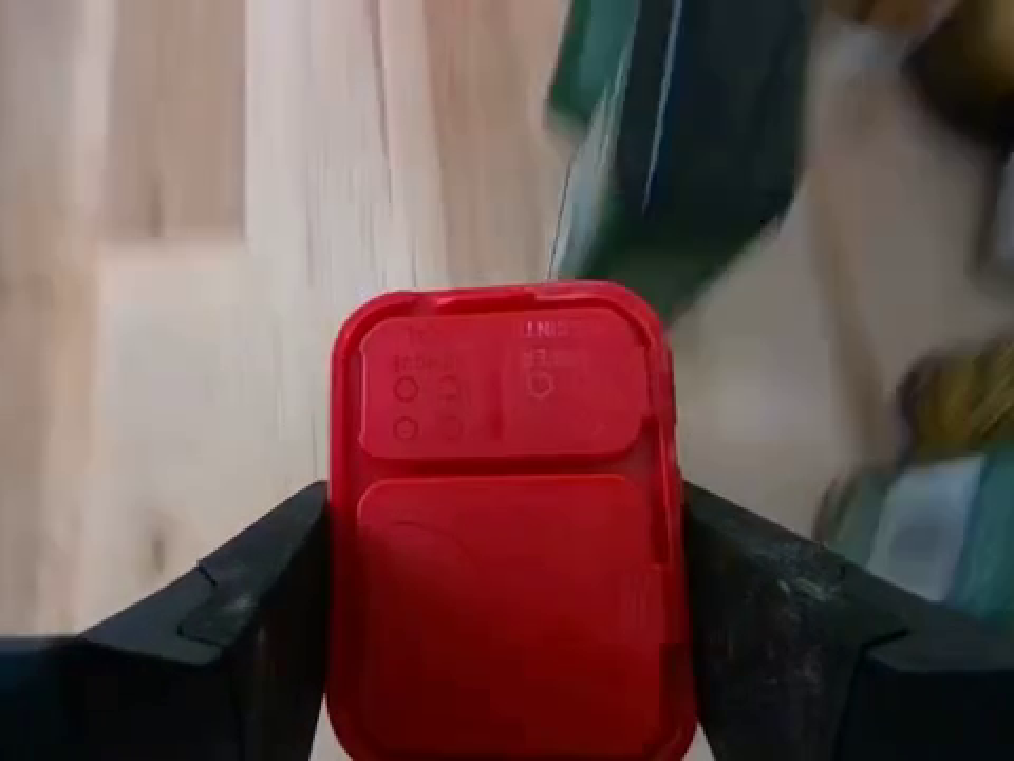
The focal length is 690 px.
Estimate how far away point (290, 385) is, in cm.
19.8
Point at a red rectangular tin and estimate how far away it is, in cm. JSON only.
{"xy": [510, 527], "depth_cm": 8.3}
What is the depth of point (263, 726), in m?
0.07
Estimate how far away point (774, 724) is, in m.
0.07
